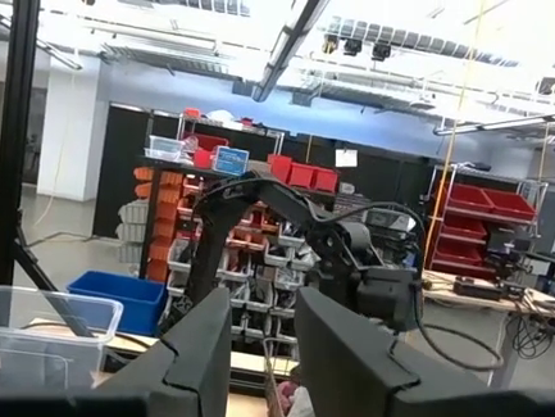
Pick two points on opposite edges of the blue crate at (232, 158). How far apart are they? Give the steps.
Real span: about 17.9 cm
Opposite edges: (216, 158), (246, 164)
Apparent span = sqrt((246 - 216)^2 + (164 - 158)^2) = 31 px
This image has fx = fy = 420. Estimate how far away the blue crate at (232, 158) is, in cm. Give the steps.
Distance from the camera = focal length * real span / apparent span = 420 * 17.9 / 31 = 242.5 cm
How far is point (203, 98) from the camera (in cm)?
550.4
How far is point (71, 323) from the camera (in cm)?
80.9
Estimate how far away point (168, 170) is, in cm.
280.7
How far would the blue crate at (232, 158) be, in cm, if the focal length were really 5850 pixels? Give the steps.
Distance from the camera = focal length * real span / apparent span = 5850 * 17.9 / 31 = 3377.9 cm
